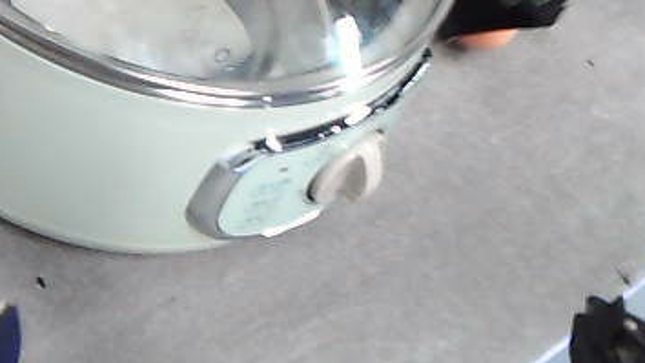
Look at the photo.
### How far is the sage-green pot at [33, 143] laterally from where the fingertips are? Tell me briefly.
0.093 meters to the left.

### how far ahead along the gripper direction is the sage-green pot
Tell me briefly.
Something like 0.157 meters.

